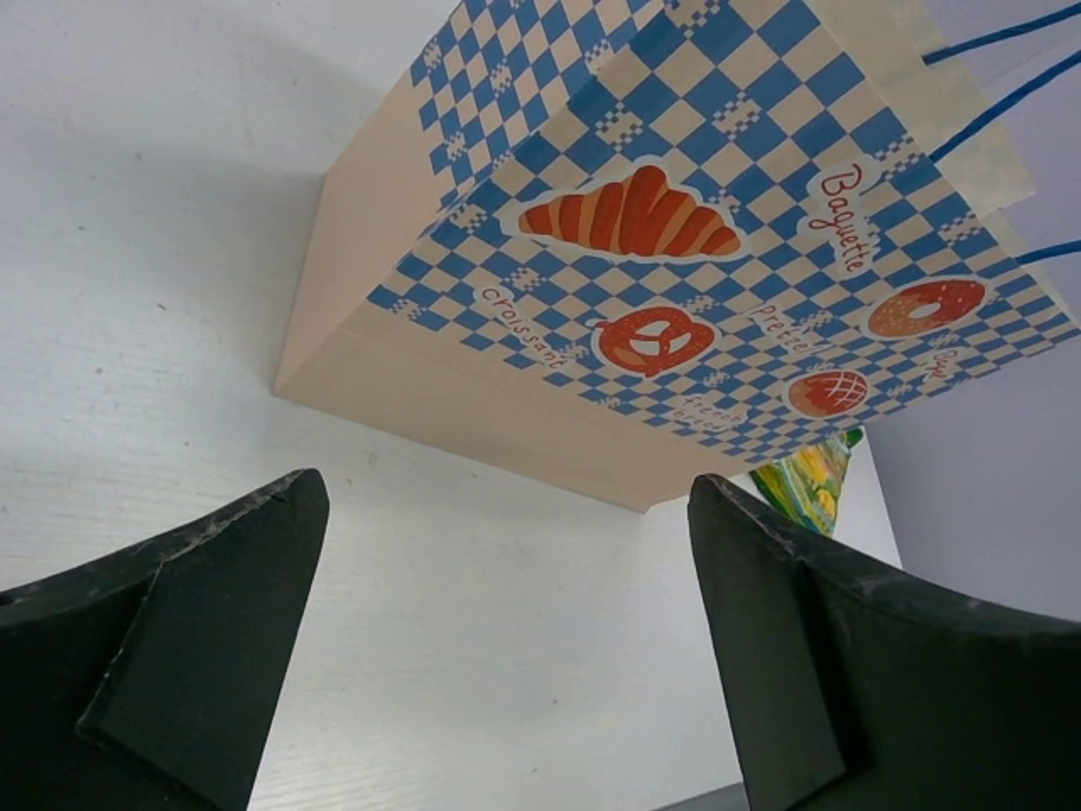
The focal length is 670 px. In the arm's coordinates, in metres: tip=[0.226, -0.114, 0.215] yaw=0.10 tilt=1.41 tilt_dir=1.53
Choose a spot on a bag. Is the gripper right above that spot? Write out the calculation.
Bag: pixel (635, 245)
Going straight down, the gripper lands at: (215, 611)
Gap right in the image ≈ 0.057 m
Gap up in the image ≈ 0.103 m
Image right, in the arm's axes = (cos(yaw), sin(yaw)) = (cos(0.10), sin(0.10)) = (0.995, 0.100)
Image up, in the arm's axes = (-sin(yaw), cos(yaw)) = (-0.100, 0.995)
Move = gap right * image right + gap up * image up = 0.057 * (0.995, 0.100) + 0.103 * (-0.100, 0.995) = (0.046, 0.108) m
Goal = tip + move = (0.226, -0.114) + (0.046, 0.108) = (0.272, -0.006) m
Length of the move = sqrt(0.046^2 + 0.108^2) = 0.117 m
Lined up (within 0.02 m)? 0.117 >= 0.02, so no
